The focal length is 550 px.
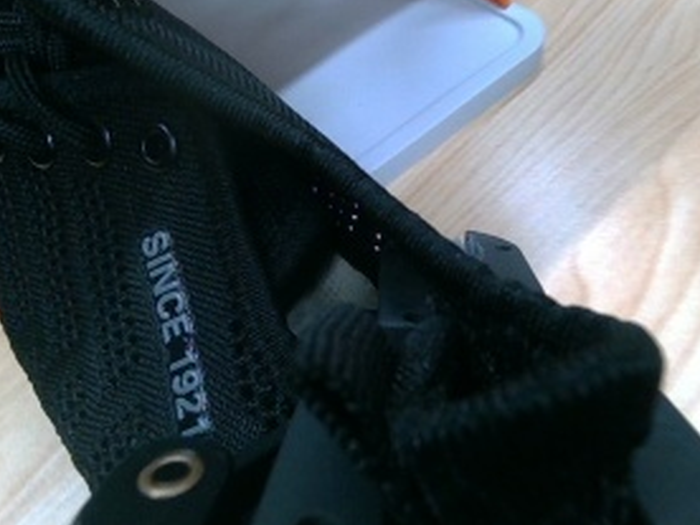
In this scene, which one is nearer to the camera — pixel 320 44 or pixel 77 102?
pixel 77 102

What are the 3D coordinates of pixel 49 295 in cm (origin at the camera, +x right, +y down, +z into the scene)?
(-5.9, 0.6, 11.2)

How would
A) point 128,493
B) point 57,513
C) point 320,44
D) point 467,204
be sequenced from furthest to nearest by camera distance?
1. point 320,44
2. point 467,204
3. point 57,513
4. point 128,493

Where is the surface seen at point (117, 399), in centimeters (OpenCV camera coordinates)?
(-4.3, 2.5, 10.5)

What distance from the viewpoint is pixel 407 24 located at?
252 millimetres

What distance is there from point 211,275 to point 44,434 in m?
0.128

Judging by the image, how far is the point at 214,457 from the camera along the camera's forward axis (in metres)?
0.065

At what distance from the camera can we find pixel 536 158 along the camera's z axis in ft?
0.698

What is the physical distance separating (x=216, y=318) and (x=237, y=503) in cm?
4.3

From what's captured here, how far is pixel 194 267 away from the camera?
10.3cm

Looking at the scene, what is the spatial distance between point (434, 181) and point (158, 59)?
0.446 feet

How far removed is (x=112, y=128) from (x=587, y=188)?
0.164 meters

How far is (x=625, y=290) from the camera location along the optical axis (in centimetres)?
17.8

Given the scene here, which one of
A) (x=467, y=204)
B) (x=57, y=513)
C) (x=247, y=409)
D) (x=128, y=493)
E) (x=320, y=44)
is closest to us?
(x=128, y=493)

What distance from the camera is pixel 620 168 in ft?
0.665

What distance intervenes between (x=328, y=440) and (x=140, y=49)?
0.244 ft

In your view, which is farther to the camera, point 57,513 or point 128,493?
point 57,513

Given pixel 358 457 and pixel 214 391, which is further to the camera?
pixel 214 391

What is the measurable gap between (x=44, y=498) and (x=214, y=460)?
148mm

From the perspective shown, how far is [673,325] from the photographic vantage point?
16.9 centimetres

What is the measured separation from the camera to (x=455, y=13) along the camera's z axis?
0.250 m

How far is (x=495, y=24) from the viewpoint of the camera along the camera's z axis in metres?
0.242

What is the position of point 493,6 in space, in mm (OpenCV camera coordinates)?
(67, -119, 247)
